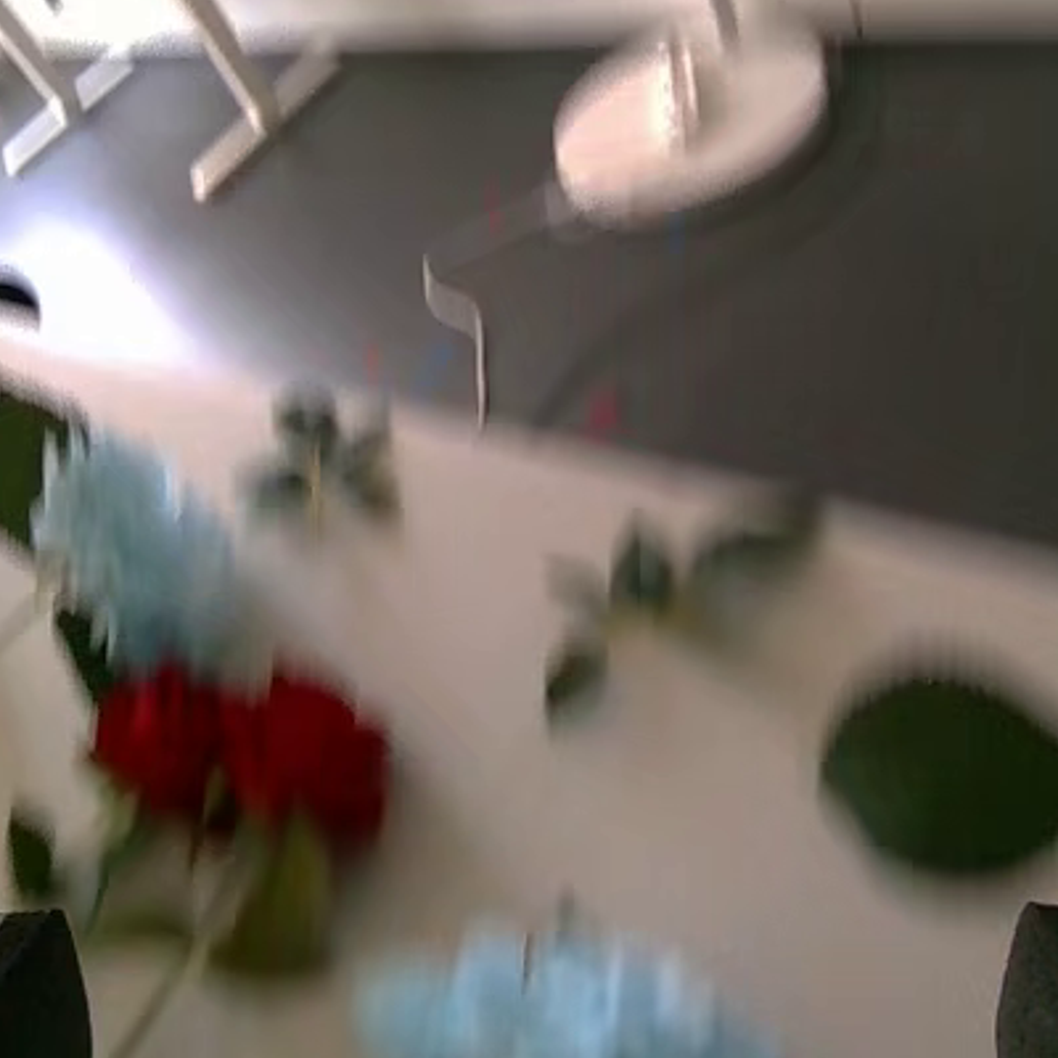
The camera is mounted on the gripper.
1. Let's figure out how wide the blue flower at pixel 146,567 is. Use m.
I'd say 0.088 m.
2. need width of the red rose at pixel 308,749
Use m.
Something like 0.076 m.
3. What's the span of the blue flower at pixel 146,567 along its longest direction, in m?
Best guess, 0.158 m.
4. I want to know how far the red rose at pixel 308,749 is from the camera. Use m.
0.448 m or so.
